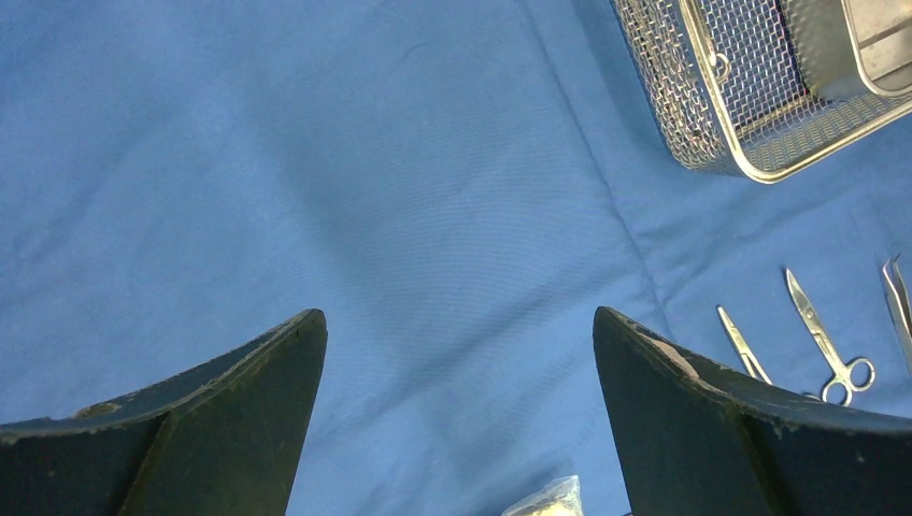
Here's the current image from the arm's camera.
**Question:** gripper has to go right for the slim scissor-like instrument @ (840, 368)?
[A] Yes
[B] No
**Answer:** A

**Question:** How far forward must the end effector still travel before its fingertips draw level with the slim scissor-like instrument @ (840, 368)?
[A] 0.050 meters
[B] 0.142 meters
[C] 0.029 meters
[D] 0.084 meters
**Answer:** D

